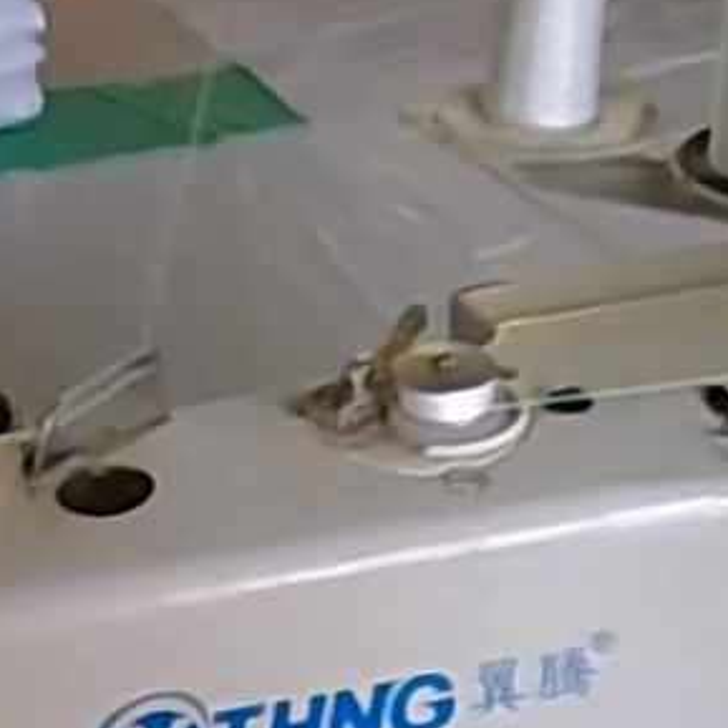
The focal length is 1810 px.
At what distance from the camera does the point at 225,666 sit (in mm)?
400

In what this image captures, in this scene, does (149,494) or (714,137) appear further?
(714,137)

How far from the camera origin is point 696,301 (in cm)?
49.2

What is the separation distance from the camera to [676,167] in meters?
0.899

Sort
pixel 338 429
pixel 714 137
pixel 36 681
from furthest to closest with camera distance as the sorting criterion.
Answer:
pixel 714 137 → pixel 338 429 → pixel 36 681

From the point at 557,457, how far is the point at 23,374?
8.472 ft

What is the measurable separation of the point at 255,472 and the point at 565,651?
83 mm

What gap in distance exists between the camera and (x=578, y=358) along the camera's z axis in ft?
1.548

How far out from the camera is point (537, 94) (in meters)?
0.926

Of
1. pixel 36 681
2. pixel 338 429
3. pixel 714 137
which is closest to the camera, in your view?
pixel 36 681

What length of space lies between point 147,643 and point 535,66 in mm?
584

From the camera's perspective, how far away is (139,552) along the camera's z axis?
39.6cm

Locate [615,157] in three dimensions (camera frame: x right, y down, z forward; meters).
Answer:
(0.128, -0.105, 0.918)

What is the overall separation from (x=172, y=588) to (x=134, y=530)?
1.7 centimetres

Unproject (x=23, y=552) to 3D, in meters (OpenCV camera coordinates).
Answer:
(-0.074, 0.041, 0.395)

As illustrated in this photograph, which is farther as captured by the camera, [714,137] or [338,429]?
[714,137]

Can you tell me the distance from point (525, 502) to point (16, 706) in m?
0.122

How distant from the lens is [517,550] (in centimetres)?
41.0

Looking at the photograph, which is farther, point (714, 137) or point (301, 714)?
point (714, 137)

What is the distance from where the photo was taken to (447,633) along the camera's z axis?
41.2cm

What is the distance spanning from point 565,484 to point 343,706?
72mm

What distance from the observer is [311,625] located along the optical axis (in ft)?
1.324

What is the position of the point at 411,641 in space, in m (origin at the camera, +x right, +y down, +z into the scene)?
(0.011, 0.063, 0.410)
